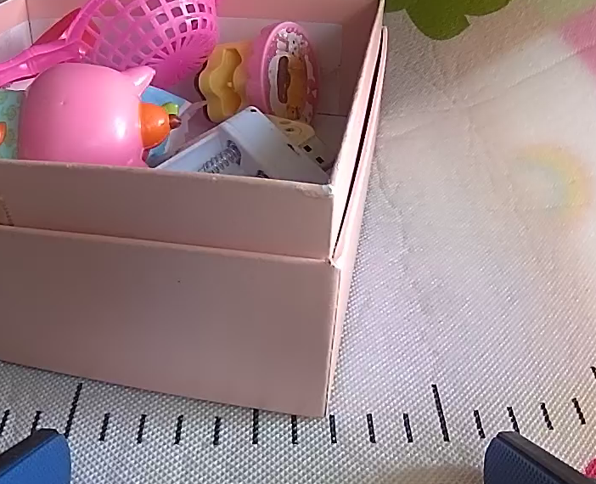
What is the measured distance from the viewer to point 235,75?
0.269 m

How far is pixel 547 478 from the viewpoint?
0.100 metres

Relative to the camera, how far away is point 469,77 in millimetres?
309

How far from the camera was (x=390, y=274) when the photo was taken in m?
0.214

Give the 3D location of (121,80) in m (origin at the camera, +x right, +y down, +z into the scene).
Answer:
(-0.053, -0.049, 0.183)

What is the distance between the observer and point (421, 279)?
0.211 metres

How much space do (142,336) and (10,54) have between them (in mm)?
219

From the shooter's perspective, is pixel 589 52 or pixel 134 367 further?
pixel 589 52

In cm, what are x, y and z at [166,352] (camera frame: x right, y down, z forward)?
(-3.3, 2.8, 15.5)

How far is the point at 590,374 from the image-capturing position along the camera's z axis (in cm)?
17.0

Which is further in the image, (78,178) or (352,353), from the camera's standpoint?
(352,353)

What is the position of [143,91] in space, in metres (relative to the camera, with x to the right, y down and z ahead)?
(-0.048, -0.047, 0.190)

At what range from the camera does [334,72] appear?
0.292 meters

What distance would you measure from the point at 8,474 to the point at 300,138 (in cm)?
17.5

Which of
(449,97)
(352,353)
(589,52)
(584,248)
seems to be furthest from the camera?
(449,97)

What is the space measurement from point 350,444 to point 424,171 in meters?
0.143

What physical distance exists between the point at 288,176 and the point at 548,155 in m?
0.125

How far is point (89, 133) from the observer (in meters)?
0.173

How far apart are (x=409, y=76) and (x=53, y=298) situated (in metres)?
0.239

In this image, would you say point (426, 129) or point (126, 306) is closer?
point (126, 306)

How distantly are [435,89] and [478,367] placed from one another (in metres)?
0.178

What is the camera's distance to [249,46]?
0.900 ft

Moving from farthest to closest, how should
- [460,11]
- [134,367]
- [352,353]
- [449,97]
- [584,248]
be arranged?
[460,11] > [449,97] > [584,248] > [352,353] > [134,367]
